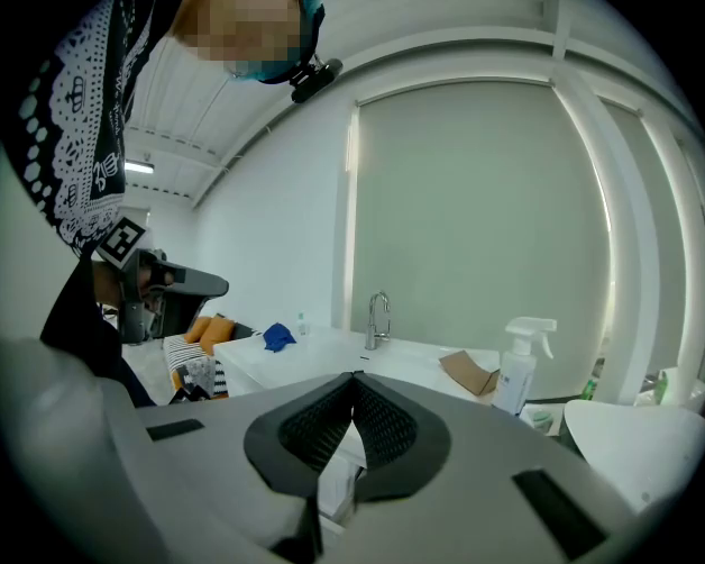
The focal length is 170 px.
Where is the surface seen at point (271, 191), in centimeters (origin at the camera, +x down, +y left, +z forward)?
(-77.4, 69.2, 125.9)

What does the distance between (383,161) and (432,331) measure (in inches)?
42.24

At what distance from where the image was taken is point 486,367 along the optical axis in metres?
0.443

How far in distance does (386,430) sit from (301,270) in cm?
101.2

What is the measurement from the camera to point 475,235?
2.302 feet

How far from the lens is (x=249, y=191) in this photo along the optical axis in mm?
1477

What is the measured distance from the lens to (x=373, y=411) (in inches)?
3.09

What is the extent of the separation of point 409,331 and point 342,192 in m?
0.893

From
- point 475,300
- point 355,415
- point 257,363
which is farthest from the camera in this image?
point 475,300

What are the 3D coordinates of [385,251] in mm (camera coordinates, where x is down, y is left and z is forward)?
(-175, -187, 928)

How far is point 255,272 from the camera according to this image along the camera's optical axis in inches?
51.14

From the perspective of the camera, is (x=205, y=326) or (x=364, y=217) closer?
(x=364, y=217)

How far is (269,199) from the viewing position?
125.6cm

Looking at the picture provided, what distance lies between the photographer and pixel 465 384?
1.288 feet

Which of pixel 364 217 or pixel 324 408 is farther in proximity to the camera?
pixel 364 217

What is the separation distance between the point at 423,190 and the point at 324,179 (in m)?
0.596

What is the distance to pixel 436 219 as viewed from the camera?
31.35 inches

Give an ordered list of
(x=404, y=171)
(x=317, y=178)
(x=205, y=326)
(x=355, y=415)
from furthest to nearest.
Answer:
1. (x=205, y=326)
2. (x=317, y=178)
3. (x=404, y=171)
4. (x=355, y=415)

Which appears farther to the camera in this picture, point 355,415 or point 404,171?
point 404,171

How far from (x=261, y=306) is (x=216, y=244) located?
148.4 cm

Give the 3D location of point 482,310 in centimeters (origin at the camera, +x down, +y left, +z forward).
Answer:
(13.3, -62.4, 67.9)

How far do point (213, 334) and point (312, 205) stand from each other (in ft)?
5.177

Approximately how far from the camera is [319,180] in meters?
0.982
